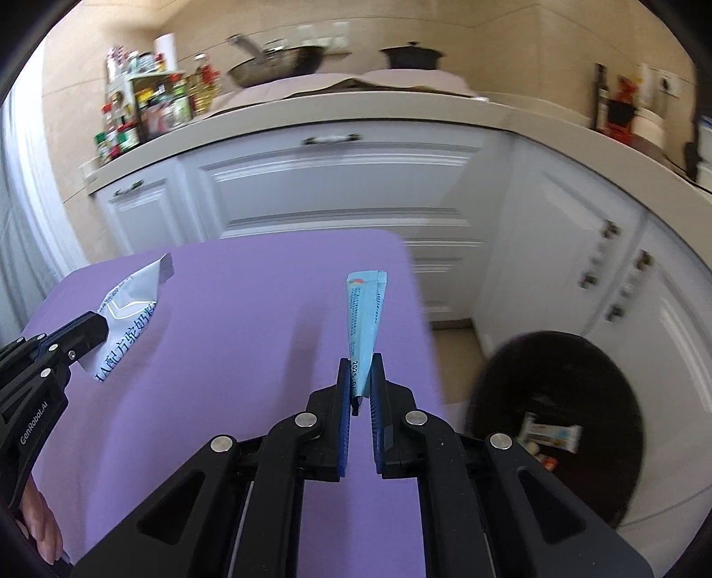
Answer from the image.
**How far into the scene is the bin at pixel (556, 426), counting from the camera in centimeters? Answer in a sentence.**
The bin at pixel (556, 426) has a depth from the camera of 30.8 cm.

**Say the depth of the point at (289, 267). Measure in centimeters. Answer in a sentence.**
The point at (289, 267) sits 28.7 cm from the camera.

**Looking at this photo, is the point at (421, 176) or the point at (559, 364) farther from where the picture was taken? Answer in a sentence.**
Depth comparison of the point at (421, 176) and the point at (559, 364): the farther is the point at (421, 176).

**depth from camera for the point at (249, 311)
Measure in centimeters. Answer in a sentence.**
From the viewpoint of this photo, the point at (249, 311) is 24.1 cm away.

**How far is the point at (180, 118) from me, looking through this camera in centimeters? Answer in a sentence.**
Along the camera's viewing axis, the point at (180, 118) is 54.3 cm out.

